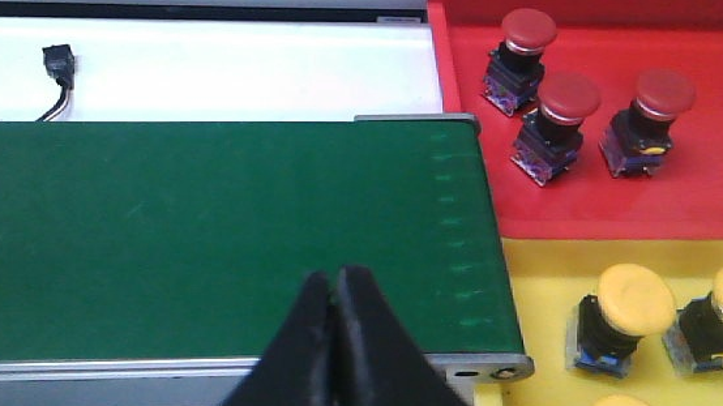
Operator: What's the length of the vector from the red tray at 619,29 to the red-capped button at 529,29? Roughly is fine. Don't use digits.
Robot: six inches
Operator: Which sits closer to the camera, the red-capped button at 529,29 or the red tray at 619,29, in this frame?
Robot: the red-capped button
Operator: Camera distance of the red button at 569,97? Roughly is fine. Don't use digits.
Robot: sixteen inches
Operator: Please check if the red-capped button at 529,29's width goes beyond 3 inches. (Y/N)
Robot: N
